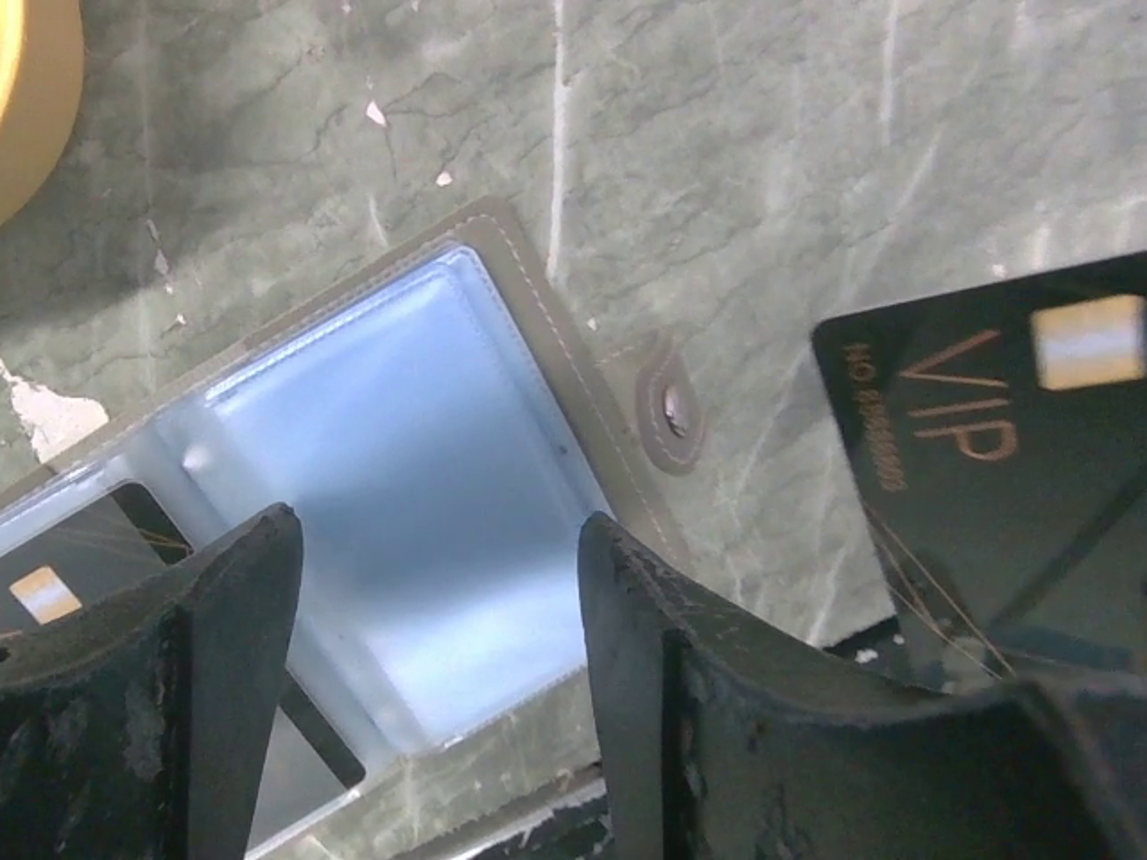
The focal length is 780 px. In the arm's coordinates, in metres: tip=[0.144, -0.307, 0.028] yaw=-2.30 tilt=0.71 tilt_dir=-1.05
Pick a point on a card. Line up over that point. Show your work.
Card: pixel (115, 541)
Where the gripper would land: (425, 507)
Offset right in the picture ≈ -0.060 m
Offset up in the picture ≈ -0.003 m
Picture right, in the arm's axes = (cos(yaw), sin(yaw)) = (cos(-2.30), sin(-2.30)) = (-0.666, -0.746)
Picture up, in the arm's axes = (-sin(yaw), cos(yaw)) = (0.746, -0.666)
Move = offset right × picture right + offset up × picture up = -0.060 × (-0.666, -0.746) + (-0.003) × (0.746, -0.666) = (0.038, 0.047) m
New position = tip + move = (0.144, -0.307) + (0.038, 0.047) = (0.182, -0.260) m
Length of the move = √(0.038² + 0.047²) = 0.060 m
Lined up before the move (within 0.02 m)? 0.060 ≥ 0.02, so no
